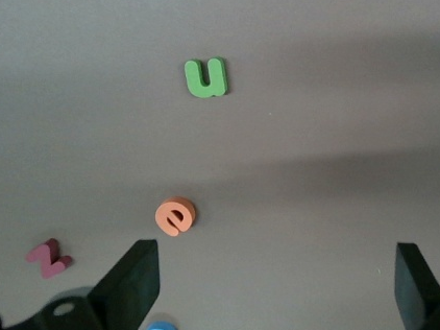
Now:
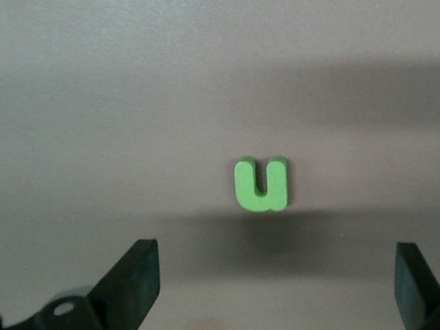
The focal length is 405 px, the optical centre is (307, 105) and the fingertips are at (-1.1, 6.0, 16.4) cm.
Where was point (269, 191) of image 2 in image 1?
[211, 81]
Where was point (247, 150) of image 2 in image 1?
[193, 54]
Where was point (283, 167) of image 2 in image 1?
[220, 62]
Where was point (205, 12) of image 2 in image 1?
out of view
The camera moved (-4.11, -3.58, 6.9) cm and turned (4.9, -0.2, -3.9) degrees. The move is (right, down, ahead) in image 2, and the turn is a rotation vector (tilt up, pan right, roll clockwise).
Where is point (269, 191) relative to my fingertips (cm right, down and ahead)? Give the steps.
Match in image 1: (211, 81)
Lens distortion: small
Without the rotation = (211, 81) rotated by (-4.9, 0.2, 3.9) degrees = (213, 109)
Disparity in y = 109 - 191 = -82 px
Pixels from centre = 109 - 105 = 4 px
Depth = (focal length * move down - pixels from centre * move ahead) / disparity = (405 * (-3.58) - 4 * 6.9) / (-82) = (-1449.9 - 27.6) / (-82) = -1477.5 / (-82) = 18.0 cm
Right of the camera = (x - centre x) * depth / focal length = (269 - 307) * 18.0 / 405 = -1.7 cm
Down from the camera = (y - centre y) * depth / focal length = (191 - 105) * 18.0 / 405 = 3.8 cm
Offset = (right, down, depth) - fingertips = (-1.7, 3.8, 18.0) - (-1.1, 6.0, 16.4) = (-0.6, -2.2, 1.6) cm
Between the fingers? no
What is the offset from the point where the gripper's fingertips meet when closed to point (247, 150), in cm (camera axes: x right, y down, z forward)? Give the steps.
Match in image 1: (193, 54)
Lens distortion: small
Without the rotation = (193, 54) rotated by (-4.9, 0.2, 3.9) degrees = (198, 81)
Disparity in y = 81 - 150 = -69 px
Pixels from centre = 81 - 105 = -24 px
Depth = (focal length * move down - pixels from centre * move ahead) / disparity = (405 * (-3.58) - (-24) * 6.9) / (-69) = (-1449.9 - (-165.6)) / (-69) = -1284.3 / (-69) = 18.6 cm
Right of the camera = (x - centre x) * depth / focal length = (247 - 307) * 18.6 / 405 = -2.8 cm
Down from the camera = (y - centre y) * depth / focal length = (150 - 105) * 18.6 / 405 = 2.1 cm
Offset = (right, down, depth) - fingertips = (-2.8, 2.1, 18.6) - (-1.1, 6.0, 16.4) = (-1.7, -3.9, 2.2) cm
Between the fingers? no
